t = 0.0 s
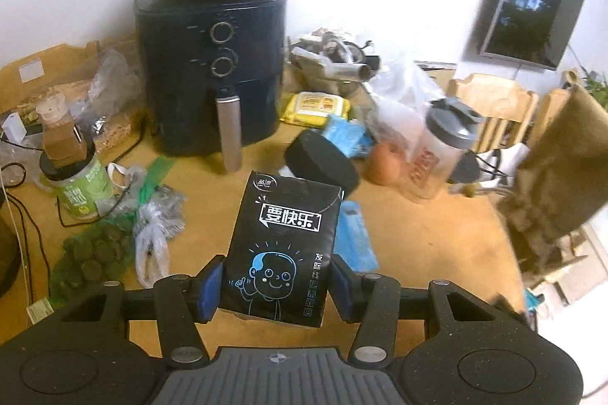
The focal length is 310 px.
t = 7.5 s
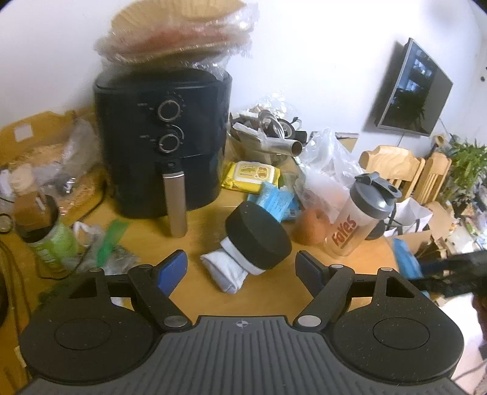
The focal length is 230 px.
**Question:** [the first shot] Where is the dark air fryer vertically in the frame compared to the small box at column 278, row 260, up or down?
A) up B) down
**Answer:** A)

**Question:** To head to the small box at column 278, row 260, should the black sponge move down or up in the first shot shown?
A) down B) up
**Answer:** A)

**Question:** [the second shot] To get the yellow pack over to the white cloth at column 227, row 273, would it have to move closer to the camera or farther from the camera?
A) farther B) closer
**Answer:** B)

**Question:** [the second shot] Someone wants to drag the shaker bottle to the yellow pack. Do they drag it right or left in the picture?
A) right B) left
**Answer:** B)

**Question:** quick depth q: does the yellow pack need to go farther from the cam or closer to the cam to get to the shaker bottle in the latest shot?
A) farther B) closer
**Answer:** B)

